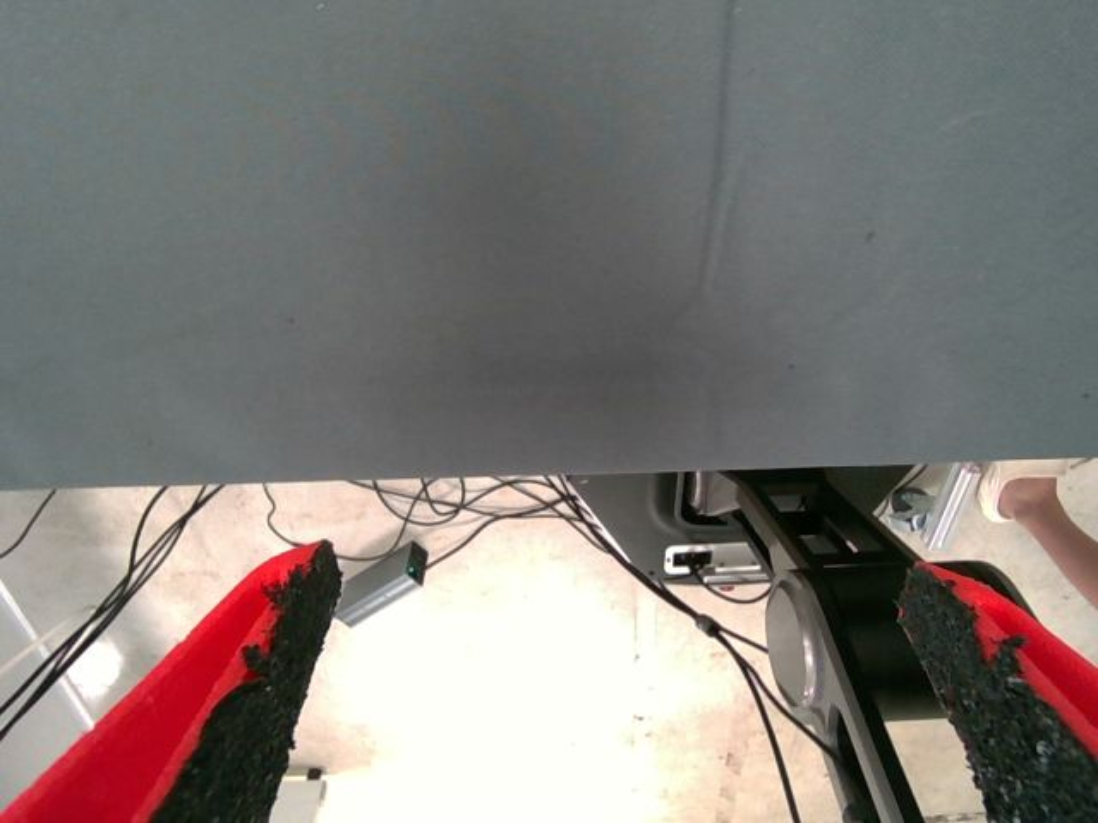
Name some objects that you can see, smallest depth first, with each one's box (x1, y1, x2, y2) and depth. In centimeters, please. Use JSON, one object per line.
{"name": "white power strip", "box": [664, 542, 767, 585], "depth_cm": 102.9}
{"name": "grey power adapter box", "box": [335, 542, 427, 626], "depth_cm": 134.4}

